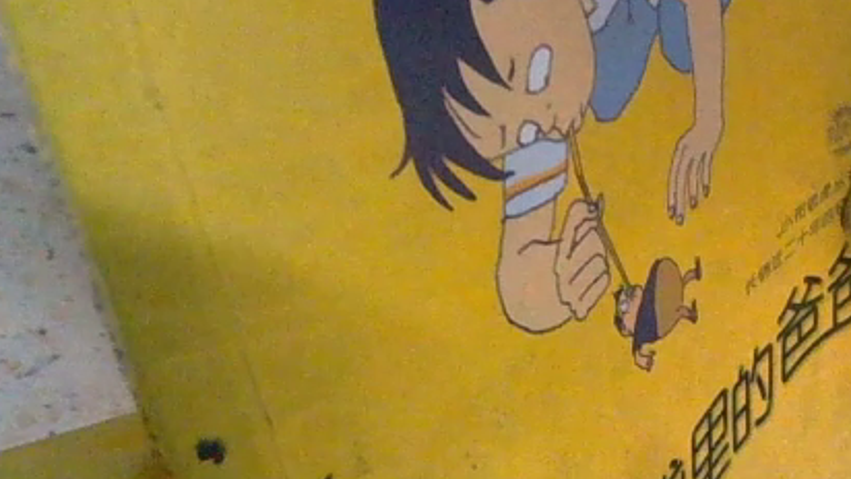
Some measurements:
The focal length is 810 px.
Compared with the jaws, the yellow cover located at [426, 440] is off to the left.
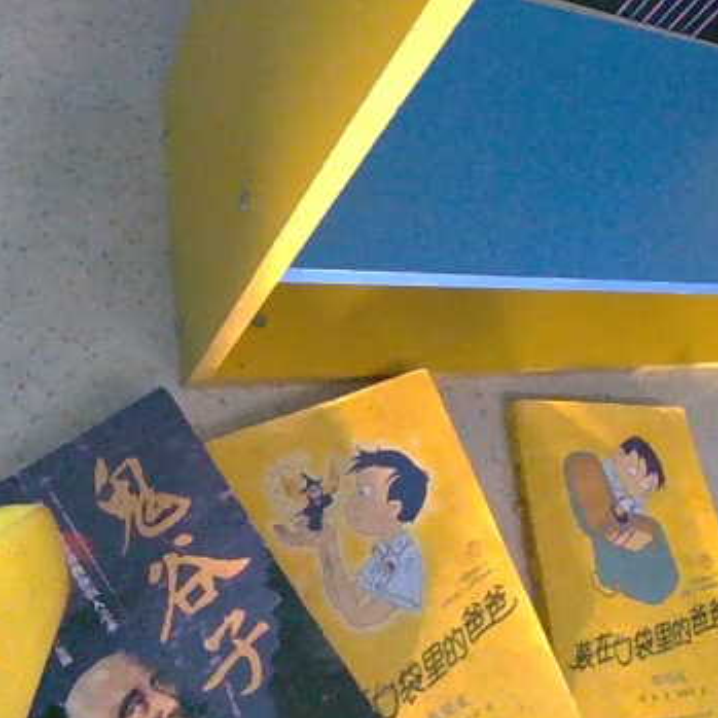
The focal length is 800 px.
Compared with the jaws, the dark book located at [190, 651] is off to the left.
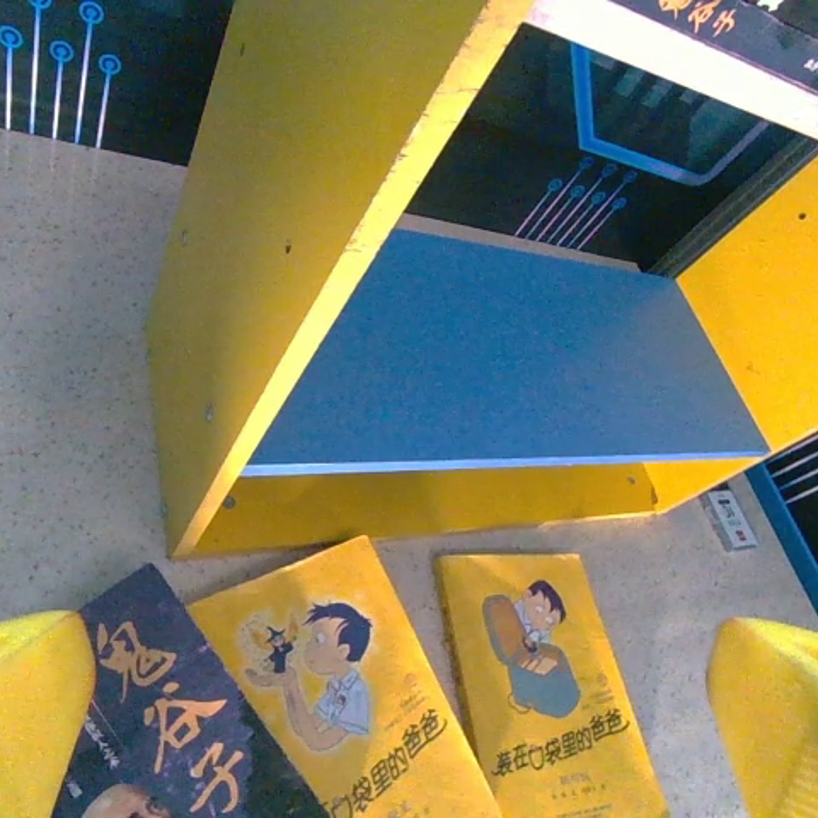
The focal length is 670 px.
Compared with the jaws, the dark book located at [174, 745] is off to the left.
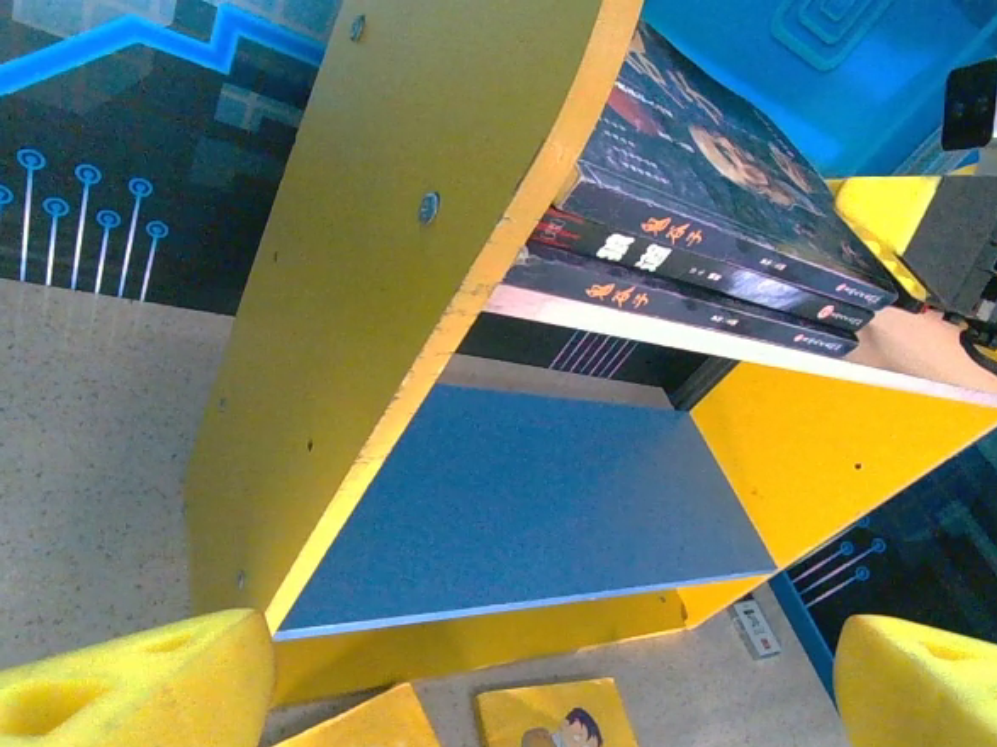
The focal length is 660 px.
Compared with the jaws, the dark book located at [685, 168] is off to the right.
